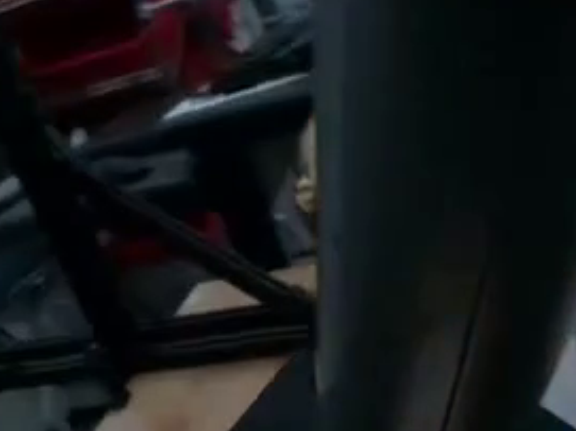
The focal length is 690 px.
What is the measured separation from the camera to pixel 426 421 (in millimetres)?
59

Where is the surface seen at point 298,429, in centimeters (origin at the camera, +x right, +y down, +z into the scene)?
(0.1, 2.4, 7.5)

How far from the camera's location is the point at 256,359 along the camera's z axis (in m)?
0.66

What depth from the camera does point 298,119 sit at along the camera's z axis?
0.95 meters

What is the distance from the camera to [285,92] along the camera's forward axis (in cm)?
93.9

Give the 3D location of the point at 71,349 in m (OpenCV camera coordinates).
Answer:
(-0.227, 0.141, 0.727)

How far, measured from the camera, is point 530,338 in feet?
0.17

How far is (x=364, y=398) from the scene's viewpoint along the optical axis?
0.06 metres

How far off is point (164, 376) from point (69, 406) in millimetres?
100

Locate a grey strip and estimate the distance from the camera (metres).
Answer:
[479, 192], 0.044 metres

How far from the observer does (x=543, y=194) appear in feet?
0.14

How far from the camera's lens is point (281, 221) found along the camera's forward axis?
3.249 feet

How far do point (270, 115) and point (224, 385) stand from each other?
1.408ft

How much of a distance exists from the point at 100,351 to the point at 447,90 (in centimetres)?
70.0
